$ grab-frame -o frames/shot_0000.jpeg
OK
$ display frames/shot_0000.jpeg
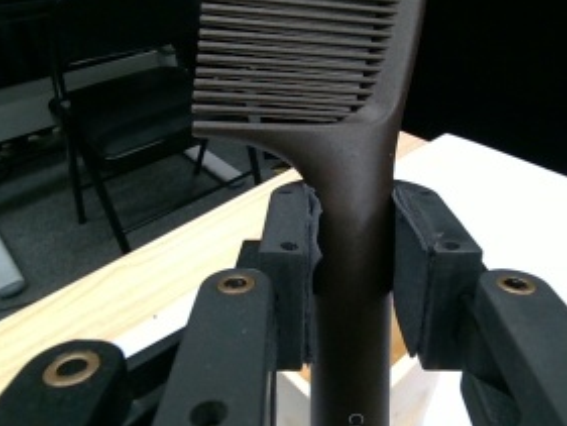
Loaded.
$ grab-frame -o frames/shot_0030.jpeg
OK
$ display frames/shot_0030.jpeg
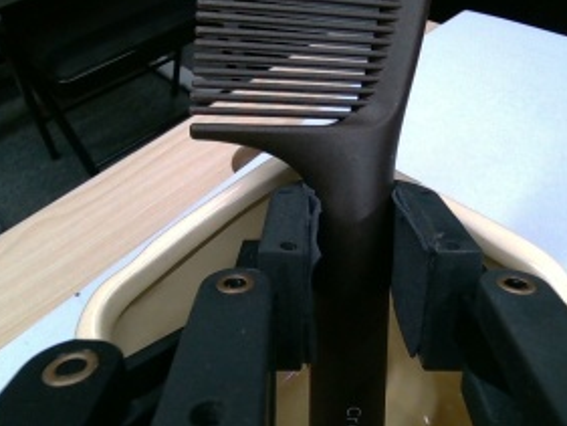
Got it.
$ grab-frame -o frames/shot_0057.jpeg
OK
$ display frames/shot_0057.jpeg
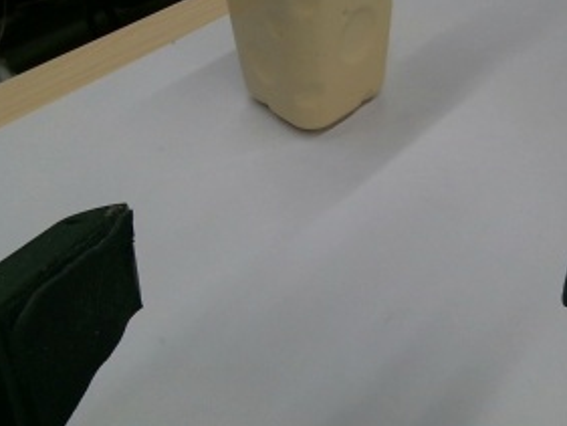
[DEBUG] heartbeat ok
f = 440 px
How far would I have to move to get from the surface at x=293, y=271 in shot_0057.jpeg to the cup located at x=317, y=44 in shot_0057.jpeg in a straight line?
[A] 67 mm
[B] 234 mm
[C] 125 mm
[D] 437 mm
[C]

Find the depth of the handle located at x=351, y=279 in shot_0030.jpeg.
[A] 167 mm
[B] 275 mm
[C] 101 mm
[C]

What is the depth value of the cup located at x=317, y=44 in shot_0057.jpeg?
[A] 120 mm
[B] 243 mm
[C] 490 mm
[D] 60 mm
[B]

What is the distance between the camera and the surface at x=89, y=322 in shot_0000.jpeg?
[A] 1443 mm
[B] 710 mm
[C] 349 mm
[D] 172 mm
[C]

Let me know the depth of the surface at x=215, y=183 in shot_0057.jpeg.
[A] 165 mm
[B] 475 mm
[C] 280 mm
[C]

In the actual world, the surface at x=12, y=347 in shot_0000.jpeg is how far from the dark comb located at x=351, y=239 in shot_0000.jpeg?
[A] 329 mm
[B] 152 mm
[A]

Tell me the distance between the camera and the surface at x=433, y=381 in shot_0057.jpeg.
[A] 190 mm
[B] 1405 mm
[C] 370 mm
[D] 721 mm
[A]

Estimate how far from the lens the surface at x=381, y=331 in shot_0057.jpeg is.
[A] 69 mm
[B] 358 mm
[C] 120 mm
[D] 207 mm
[D]

